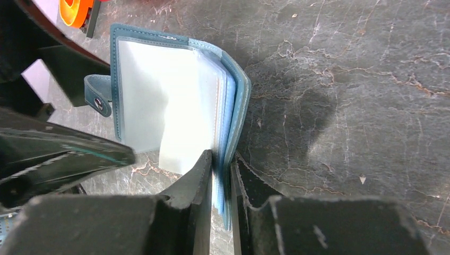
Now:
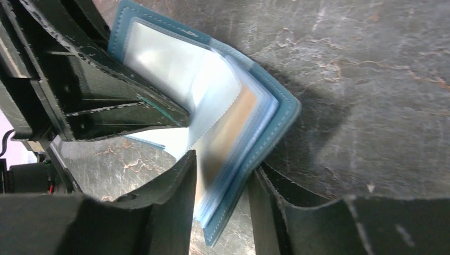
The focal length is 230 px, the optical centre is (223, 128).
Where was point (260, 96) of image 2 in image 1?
moved
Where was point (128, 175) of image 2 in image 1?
[136, 178]
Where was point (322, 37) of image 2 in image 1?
[318, 48]
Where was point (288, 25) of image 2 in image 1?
[288, 38]
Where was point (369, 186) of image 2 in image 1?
[361, 178]
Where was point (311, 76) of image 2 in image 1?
[309, 82]
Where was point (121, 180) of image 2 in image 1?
[129, 184]
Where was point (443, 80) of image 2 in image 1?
[420, 83]
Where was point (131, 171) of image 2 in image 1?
[139, 175]
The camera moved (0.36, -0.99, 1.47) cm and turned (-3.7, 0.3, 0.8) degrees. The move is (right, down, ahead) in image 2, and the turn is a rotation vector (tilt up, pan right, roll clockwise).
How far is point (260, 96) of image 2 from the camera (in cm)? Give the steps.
In image 1: it moved, so can't triangulate
Depth ~ 11.3 cm
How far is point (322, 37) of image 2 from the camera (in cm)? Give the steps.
In image 1: (318, 48)
Lens distortion: small
Corrected for the turn = (318, 48) rotated by (3.7, -0.3, -0.8) degrees = (318, 30)
Shift in y = 30 - 37 = -7 px, too small to triangulate
Depth ~ 12.2 cm
